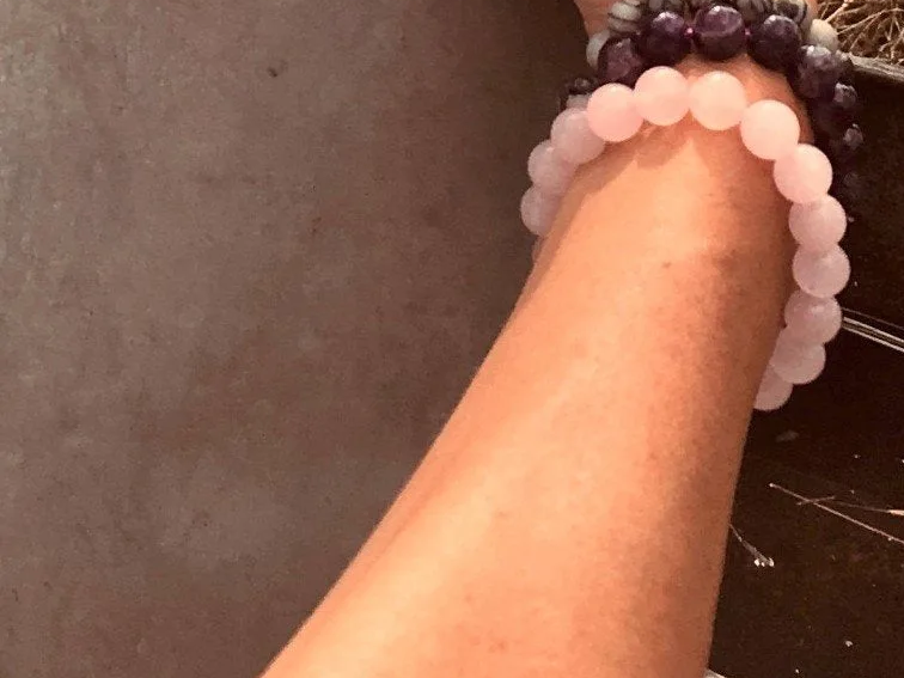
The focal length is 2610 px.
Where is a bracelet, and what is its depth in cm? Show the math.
Position in the image: (758, 140)
Edge pixels: (578, 92), (842, 313)
Span in the image = sqrt((842 - 578)^2 + (313 - 92)^2) = 344 px
Actual span ≈ 7.5 cm
Distance from the camera = focal length * actual span / span in the image = 2610 * 7.5 / 344 = 56.9 cm
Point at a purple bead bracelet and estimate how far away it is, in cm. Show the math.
Position in the image: (728, 37)
Edge pixels: (611, 5), (855, 97)
Span in the image = sqrt((855 - 611)^2 + (97 - 5)^2) = 261 px
Actual span ≈ 5.6 cm
Distance from the camera = focal length * actual span / span in the image = 2610 * 5.6 / 261 = 56.0 cm
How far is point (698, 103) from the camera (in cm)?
55.0
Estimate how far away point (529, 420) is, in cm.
50.5
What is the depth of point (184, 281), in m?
0.608
